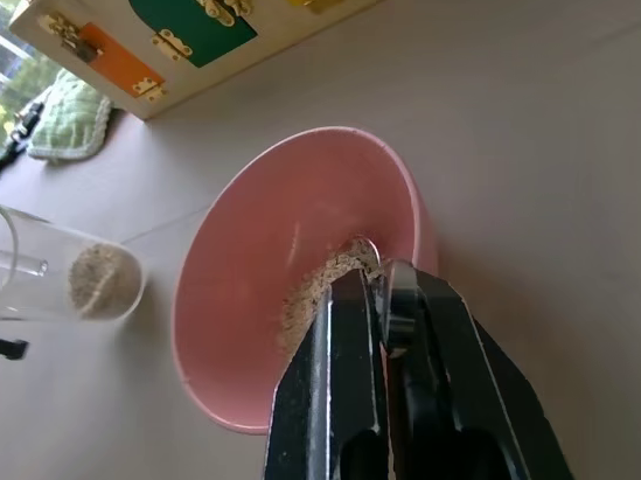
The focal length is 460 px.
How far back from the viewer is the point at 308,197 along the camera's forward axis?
8.66 inches

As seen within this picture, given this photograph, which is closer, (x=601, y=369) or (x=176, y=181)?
(x=601, y=369)

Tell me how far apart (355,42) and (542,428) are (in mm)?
289

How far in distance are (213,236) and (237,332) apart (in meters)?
0.047

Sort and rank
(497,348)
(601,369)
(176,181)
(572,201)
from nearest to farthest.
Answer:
(497,348)
(601,369)
(572,201)
(176,181)

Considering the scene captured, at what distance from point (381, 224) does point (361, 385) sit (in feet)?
0.481

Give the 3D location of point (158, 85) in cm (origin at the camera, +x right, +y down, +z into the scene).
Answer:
(-14.0, -13.3, 40.7)

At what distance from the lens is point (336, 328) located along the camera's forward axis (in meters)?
0.071

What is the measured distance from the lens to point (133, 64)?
0.387 m

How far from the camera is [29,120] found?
2.312ft

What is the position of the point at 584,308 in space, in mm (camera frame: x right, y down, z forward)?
(91, 24, 157)

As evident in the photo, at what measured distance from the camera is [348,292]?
0.080m

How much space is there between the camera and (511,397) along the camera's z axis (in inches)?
2.43

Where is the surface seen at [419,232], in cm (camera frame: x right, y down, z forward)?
(2.7, -0.2, 12.5)

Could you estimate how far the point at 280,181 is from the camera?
22.0 centimetres

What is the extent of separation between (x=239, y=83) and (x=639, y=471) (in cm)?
34.9

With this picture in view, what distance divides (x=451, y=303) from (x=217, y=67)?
34.7 cm

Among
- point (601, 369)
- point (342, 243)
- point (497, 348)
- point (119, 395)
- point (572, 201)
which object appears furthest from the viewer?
point (119, 395)

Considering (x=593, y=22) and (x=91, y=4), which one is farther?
(x=91, y=4)

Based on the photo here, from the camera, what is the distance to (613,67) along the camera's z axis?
188mm

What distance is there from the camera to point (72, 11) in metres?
0.351

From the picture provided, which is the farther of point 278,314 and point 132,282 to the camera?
point 132,282

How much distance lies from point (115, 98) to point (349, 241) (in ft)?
1.067
